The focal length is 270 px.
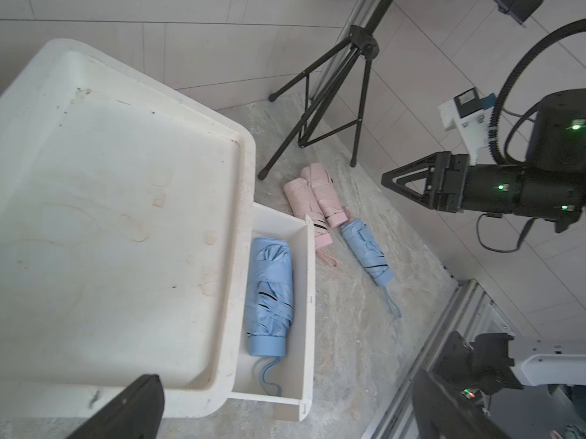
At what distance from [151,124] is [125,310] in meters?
0.178

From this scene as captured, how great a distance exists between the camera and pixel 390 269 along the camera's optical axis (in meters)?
0.635

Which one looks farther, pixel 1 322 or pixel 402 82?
pixel 402 82

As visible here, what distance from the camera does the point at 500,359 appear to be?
48.3 cm

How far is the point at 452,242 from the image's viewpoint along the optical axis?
2.558ft

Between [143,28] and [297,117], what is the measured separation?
17.42 inches

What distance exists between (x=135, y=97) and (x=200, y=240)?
0.535 ft

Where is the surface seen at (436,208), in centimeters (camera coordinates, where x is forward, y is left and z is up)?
(36.4, -19.2, 1.3)

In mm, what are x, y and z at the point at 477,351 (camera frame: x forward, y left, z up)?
(531, -366, -245)

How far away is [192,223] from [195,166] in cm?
6.3

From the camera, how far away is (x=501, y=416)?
593 millimetres

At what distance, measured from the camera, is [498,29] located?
584 mm

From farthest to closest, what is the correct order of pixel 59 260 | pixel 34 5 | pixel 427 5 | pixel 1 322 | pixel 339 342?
pixel 427 5, pixel 339 342, pixel 34 5, pixel 59 260, pixel 1 322

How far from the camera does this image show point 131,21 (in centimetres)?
42.4

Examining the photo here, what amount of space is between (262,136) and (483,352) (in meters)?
0.656

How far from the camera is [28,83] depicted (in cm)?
21.3

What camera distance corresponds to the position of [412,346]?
1.941 feet

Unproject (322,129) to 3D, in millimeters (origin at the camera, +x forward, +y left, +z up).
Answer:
(819, -87, 250)

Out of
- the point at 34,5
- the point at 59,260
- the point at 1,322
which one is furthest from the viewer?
the point at 34,5

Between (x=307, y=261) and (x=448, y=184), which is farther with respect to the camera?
(x=307, y=261)

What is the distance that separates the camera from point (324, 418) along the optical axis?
44.5cm

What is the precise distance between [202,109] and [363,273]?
1.583 ft
